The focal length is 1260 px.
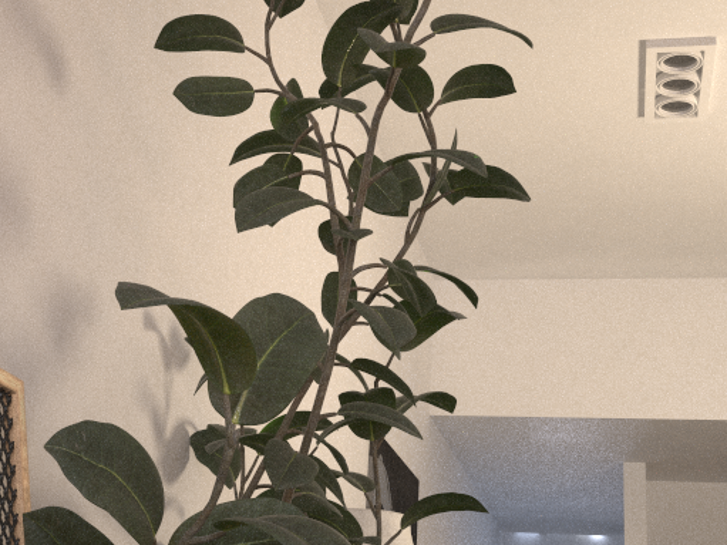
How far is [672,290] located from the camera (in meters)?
7.23

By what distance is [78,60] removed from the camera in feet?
8.46

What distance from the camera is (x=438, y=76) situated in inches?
202

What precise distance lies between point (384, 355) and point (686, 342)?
2093 mm

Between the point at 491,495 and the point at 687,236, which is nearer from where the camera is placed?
the point at 687,236

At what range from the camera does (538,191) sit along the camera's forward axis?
6178 millimetres

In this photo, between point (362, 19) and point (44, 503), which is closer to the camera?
point (44, 503)

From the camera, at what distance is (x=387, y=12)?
8.64ft

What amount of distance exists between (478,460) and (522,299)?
1525 mm

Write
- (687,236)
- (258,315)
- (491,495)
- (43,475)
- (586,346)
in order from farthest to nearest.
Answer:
(491,495) → (586,346) → (687,236) → (43,475) → (258,315)

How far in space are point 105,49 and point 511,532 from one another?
9455 mm

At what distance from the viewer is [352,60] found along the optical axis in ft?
8.88

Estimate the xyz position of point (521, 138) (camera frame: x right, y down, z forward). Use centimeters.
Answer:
(70, -60, 563)

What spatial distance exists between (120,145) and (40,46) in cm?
42

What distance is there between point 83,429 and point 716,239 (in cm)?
560

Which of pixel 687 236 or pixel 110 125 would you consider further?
pixel 687 236

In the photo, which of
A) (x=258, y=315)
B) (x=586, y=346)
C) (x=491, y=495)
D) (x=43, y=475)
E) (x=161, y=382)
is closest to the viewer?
(x=258, y=315)

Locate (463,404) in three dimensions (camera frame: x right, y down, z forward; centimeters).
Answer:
(57, 76, 724)

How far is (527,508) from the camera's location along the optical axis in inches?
402

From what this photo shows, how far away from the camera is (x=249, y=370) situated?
4.95 feet

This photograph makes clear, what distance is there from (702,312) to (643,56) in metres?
2.65

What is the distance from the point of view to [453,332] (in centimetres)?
740

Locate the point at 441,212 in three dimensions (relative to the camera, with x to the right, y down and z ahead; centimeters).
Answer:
(40, -31, 652)
